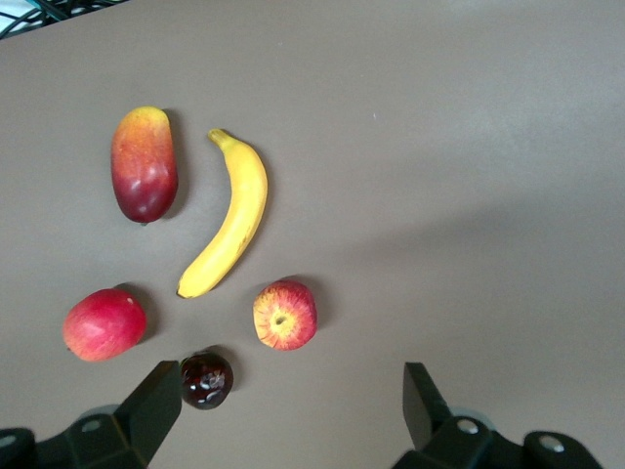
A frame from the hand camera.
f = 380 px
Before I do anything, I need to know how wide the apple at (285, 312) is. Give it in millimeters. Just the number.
64
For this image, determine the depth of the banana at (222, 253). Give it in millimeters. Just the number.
402
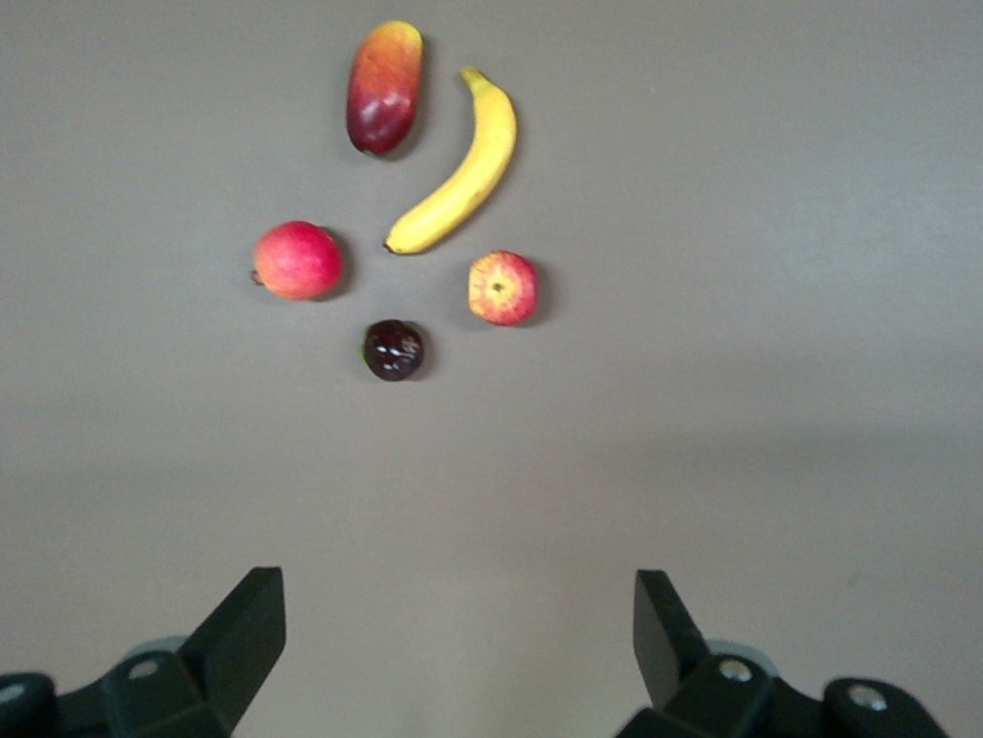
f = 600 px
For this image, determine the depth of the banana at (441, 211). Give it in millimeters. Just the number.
559
